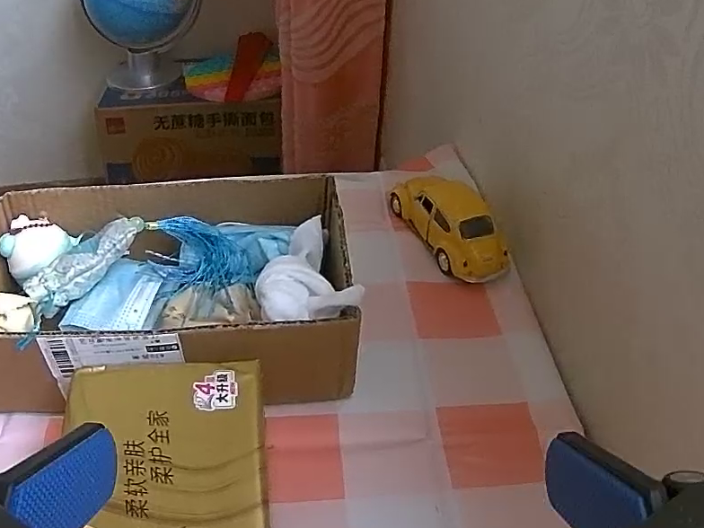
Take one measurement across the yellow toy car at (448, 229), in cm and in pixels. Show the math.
Actual size ≈ 5.1 cm
Edges: (428, 247), (483, 201)
Apparent size = √((483 - 428)² + (247 - 201)²) = 72 px
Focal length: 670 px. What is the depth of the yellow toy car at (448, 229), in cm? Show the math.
Depth = focal length · actual size / apparent size = 670 · 5.1 / 72 = 47.5 cm
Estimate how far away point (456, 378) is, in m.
0.389
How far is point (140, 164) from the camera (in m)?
1.141
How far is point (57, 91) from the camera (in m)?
1.266
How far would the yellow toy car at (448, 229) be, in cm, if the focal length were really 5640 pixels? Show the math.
Depth = focal length · actual size / apparent size = 5640 · 5.1 / 72 = 399.5 cm
